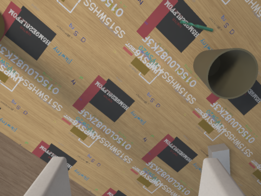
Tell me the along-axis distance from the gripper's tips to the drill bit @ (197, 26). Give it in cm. ~36.8 centimetres
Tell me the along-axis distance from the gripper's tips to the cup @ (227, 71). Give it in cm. ~33.8 centimetres
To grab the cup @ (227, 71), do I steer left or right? right
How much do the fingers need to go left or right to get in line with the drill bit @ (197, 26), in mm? right: 131 millimetres
